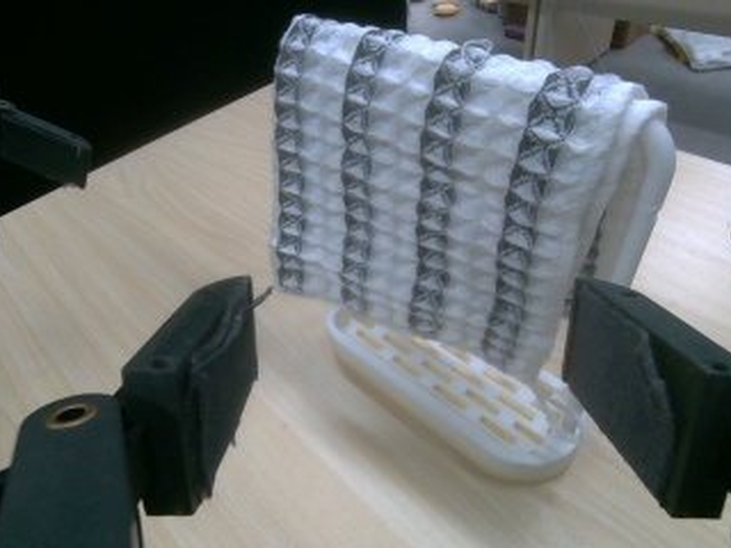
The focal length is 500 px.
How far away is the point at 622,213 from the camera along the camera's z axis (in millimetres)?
156

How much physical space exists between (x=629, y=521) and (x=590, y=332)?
0.198m

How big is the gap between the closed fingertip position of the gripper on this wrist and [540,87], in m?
0.081

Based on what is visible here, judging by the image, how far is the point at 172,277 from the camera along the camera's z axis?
0.393 metres

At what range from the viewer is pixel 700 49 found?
1863mm

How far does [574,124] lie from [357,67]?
8.0cm

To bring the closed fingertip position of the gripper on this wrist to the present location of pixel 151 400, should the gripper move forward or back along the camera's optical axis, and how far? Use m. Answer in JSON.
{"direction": "back", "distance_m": 0.046}

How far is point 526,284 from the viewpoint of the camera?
7.13 inches

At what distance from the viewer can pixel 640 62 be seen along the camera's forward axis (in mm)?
1913

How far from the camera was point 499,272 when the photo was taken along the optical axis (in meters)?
0.188

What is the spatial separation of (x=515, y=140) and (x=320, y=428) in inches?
7.93

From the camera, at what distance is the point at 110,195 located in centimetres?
48.6

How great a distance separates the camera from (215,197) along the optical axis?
1.527 feet

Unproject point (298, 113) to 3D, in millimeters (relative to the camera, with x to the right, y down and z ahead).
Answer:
(-28, -66, 203)

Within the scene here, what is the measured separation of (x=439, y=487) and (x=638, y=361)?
0.669 feet

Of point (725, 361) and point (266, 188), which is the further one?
point (266, 188)

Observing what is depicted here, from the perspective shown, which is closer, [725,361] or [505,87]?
[725,361]

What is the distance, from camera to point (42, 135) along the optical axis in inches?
9.07

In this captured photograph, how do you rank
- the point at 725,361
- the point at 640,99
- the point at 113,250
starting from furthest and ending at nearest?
1. the point at 113,250
2. the point at 640,99
3. the point at 725,361

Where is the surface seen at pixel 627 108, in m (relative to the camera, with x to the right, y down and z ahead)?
(0.071, -0.045, 0.133)

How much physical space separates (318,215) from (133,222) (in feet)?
0.966

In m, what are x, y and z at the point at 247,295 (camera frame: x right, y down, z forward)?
(-0.021, 0.004, 0.091)

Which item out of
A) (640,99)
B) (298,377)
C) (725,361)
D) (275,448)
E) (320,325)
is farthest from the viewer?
(320,325)

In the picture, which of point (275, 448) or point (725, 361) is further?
point (275, 448)

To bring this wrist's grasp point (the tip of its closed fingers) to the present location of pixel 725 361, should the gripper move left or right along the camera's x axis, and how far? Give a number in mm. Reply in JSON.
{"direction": "right", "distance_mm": 41}

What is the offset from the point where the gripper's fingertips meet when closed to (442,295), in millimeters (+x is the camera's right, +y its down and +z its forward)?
(24, 1, 100)

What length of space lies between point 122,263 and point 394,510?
29.8 centimetres
